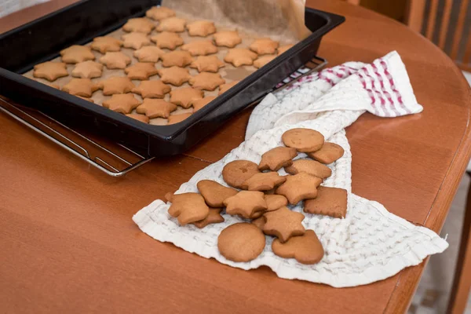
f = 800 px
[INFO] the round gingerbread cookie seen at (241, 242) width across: 0.056 m
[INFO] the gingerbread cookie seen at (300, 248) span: 0.059 m
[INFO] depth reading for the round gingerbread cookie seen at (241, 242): 0.943 m
